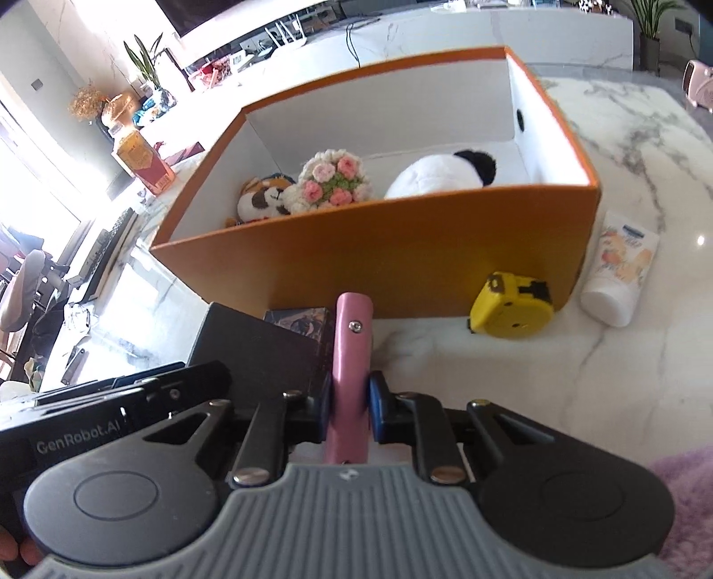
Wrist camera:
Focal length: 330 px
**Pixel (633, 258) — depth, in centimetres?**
18.3 cm

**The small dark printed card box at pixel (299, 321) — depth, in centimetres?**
25.1 cm

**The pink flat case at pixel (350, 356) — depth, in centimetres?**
12.9 cm

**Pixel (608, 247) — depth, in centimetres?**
19.6 cm

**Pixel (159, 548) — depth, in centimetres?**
3.4 cm

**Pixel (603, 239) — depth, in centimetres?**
20.5 cm

